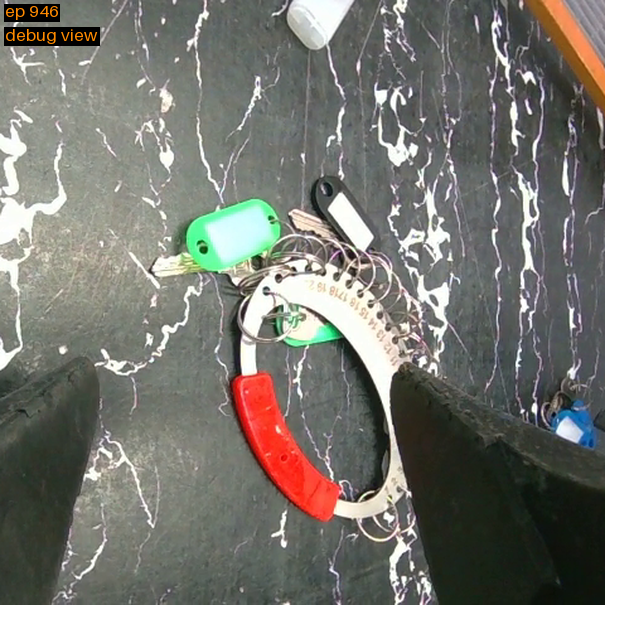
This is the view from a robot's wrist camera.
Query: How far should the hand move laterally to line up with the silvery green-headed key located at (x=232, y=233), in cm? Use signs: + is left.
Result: 0.5
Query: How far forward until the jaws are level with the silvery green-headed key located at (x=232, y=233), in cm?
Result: 7.9
